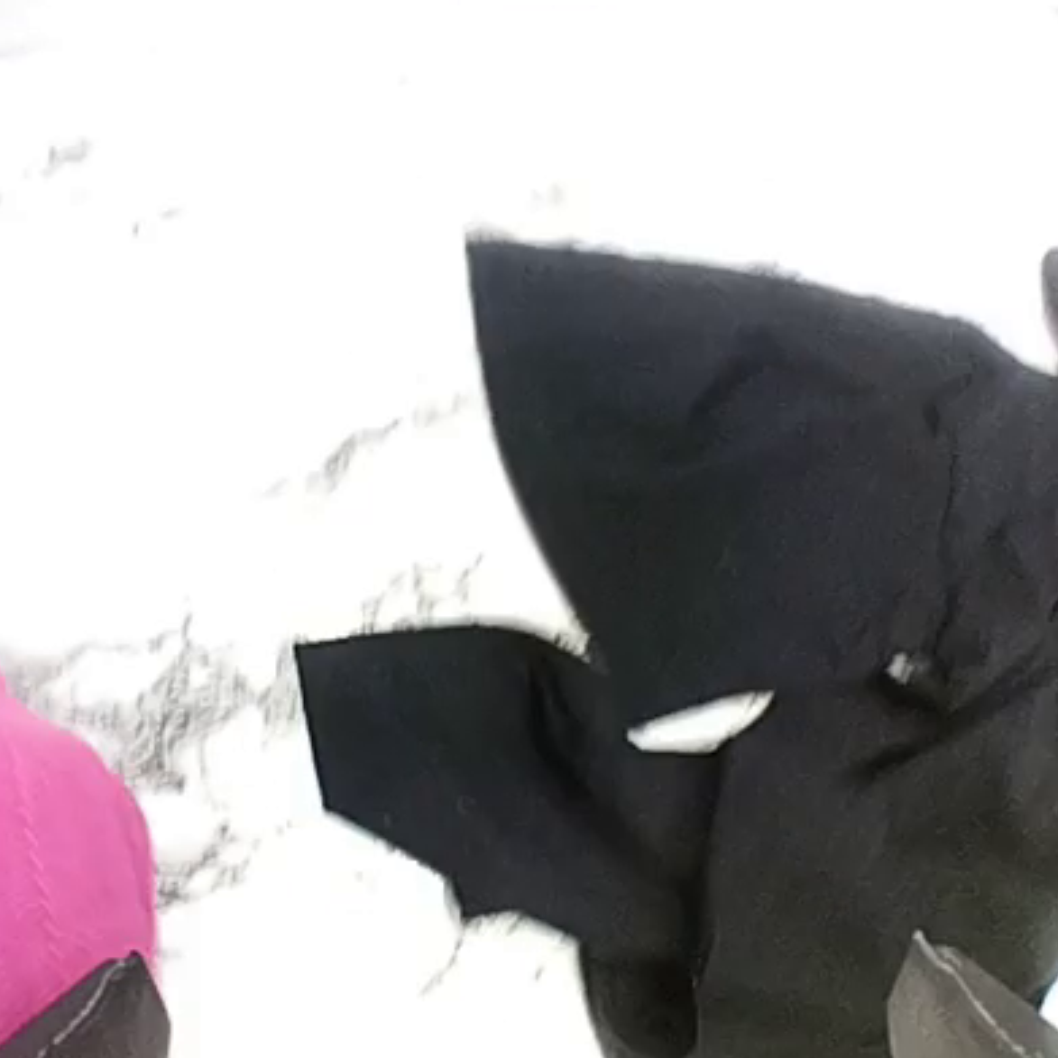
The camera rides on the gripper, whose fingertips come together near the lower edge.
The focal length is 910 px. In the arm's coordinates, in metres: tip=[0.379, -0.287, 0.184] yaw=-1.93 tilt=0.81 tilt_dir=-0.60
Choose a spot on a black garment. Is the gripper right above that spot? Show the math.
Black garment: at (807, 496)
Going straight down, the gripper lands at: (391, 924)
Gap right in the image ≈ 0.151 m
Gap up in the image ≈ 0.147 m
Image right, in the arm's axes = (cos(yaw), sin(yaw)) = (cos(-1.93), sin(-1.93)) = (-0.352, -0.936)
Image up, in the arm's axes = (-sin(yaw), cos(yaw)) = (0.936, -0.352)
Move = gap right × image right + gap up × image up = 0.151 × (-0.352, -0.936) + 0.147 × (0.936, -0.352) = (0.084, -0.193) m
New position = tip + move = (0.379, -0.287) + (0.084, -0.193) = (0.463, -0.480) m
Length of the move = √(0.084² + (-0.193)²) = 0.210 m
Lined up (within 0.02 m)? 0.210 ≥ 0.02, so no
